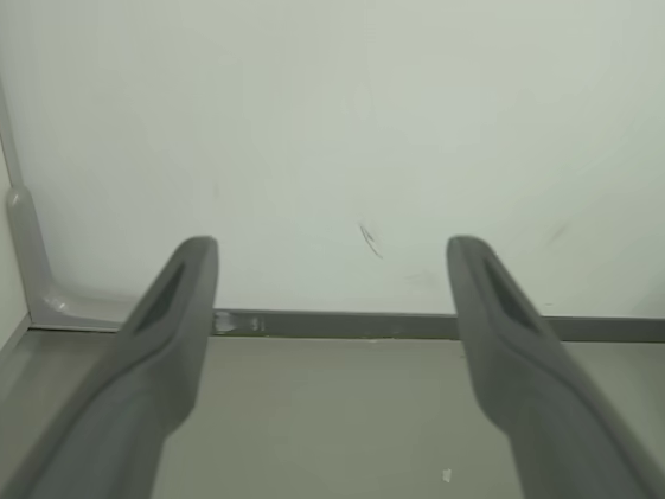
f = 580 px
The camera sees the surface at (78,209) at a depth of seven hundred forty-nine millimetres.
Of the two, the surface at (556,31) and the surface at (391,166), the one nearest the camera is the surface at (556,31).
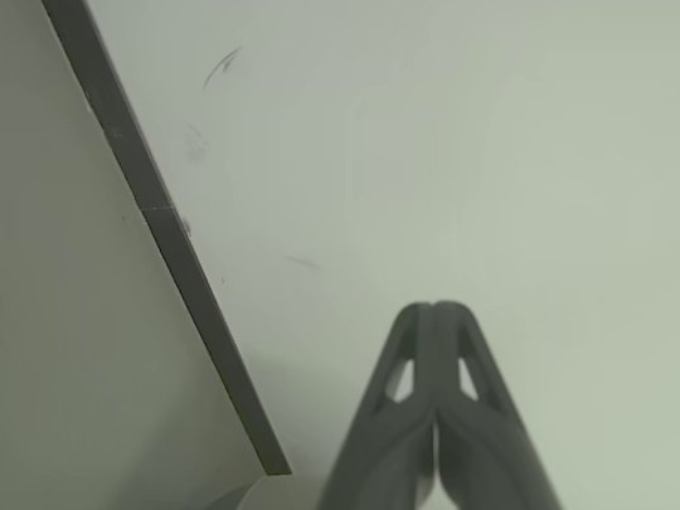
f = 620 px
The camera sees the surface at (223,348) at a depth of nine hundred forty-two millimetres.
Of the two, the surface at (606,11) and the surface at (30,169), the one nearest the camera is the surface at (606,11).
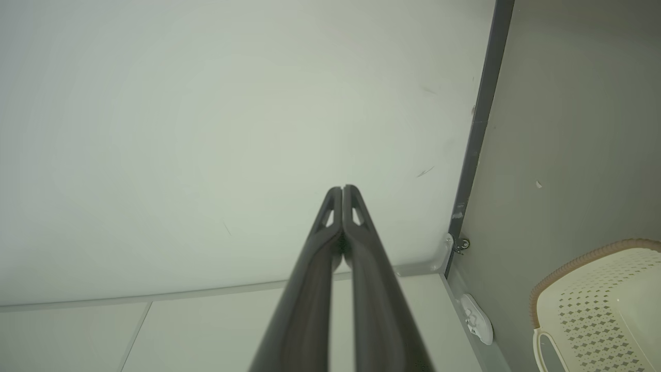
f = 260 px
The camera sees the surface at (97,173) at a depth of six hundred seventy-nine millimetres.
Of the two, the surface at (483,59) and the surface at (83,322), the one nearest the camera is the surface at (483,59).
